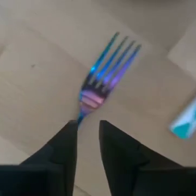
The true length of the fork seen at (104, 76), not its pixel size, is 70 mm.
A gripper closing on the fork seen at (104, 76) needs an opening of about 22 mm.
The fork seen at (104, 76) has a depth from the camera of 139 mm.
